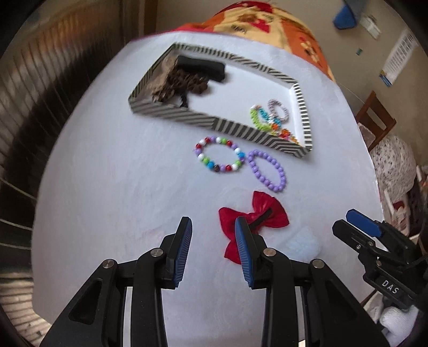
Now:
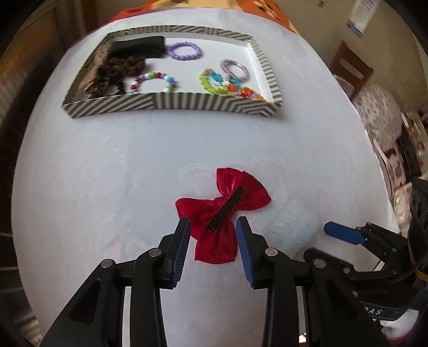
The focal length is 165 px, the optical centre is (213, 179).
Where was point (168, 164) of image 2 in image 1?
[217, 178]
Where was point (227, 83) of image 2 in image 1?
[272, 122]
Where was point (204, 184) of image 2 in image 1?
[242, 200]
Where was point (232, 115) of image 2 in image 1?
[271, 150]
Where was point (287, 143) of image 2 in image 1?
[309, 182]
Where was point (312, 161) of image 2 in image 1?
[325, 200]
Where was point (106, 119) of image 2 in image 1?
[167, 125]
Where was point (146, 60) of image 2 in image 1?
[208, 82]
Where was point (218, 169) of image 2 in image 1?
[255, 191]
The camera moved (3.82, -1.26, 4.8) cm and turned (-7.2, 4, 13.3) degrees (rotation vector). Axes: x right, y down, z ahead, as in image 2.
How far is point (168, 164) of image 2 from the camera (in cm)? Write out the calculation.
Match in image 1: (217, 178)
Lens distortion: small
With the camera's turn undone = (217, 178) rotated by (7.2, -4, -13.3) degrees = (203, 158)
Parallax in x = 203 - 168 = 35 px
Pixels from centre = 203 - 213 = -10 px
Depth = (focal length × move right - pixels from centre × move ahead) / parallax = (165 × 3.82 - (-10) × 4.8) / 35 = (630.3 - (-48)) / 35 = 678.3 / 35 = 19.4 cm
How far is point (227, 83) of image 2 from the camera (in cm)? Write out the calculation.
Match in image 1: (272, 122)
Lens distortion: too large to triangulate
Depth ≈ 23.0 cm
